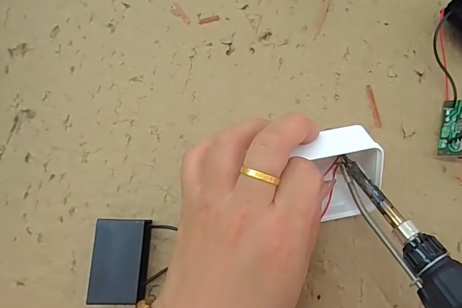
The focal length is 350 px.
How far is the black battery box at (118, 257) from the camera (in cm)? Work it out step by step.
Opposite edges: (123, 219), (115, 305)
True span ≈ 5.2 cm
Span in the image = √((123 - 115)² + (305 - 219)²) = 86 px
Depth = focal length × true span / span in the image = 350 × 5.2 / 86 = 21.2 cm
